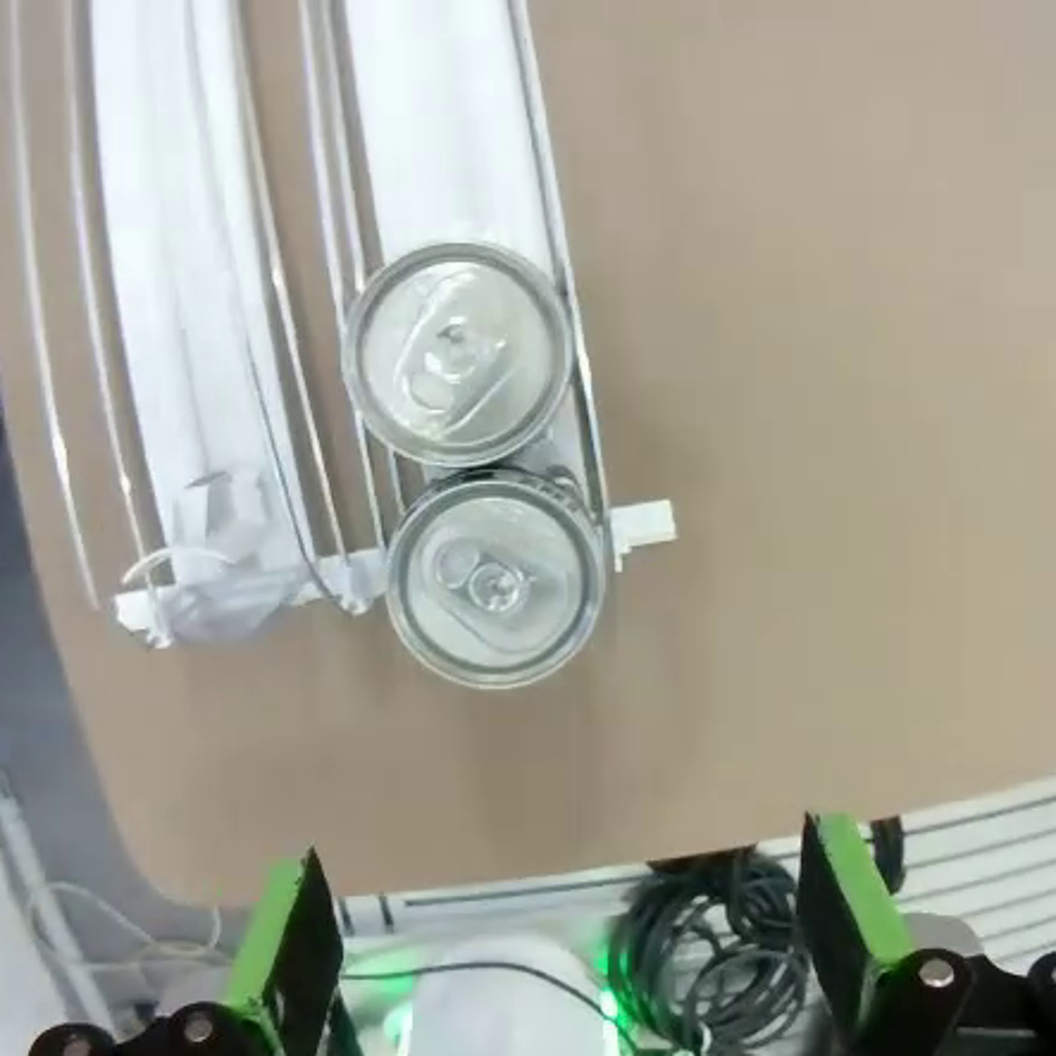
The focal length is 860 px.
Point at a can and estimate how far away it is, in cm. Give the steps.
Position in the image: (461, 334)
Edge pixels: (344, 355), (570, 355)
Apparent size = 570 - 344 = 226 px
Physical size: about 5.5 cm
Distance = focal length * physical size / apparent size = 860 * 5.5 / 226 = 20.9 cm
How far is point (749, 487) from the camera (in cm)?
35.6
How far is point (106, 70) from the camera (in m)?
0.290
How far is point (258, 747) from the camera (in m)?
0.387
